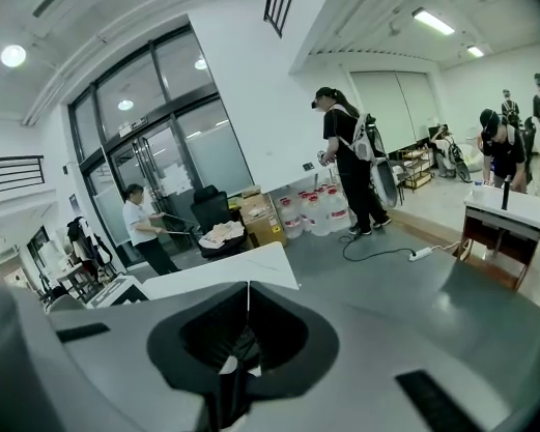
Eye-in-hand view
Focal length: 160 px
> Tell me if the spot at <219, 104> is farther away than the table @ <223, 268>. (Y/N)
Y
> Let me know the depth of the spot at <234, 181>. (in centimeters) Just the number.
266.6
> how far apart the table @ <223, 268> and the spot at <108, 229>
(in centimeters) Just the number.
387.0
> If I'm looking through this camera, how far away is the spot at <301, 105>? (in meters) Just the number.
2.192
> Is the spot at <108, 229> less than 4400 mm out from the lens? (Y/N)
Y
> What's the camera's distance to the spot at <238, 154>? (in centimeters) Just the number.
254.3
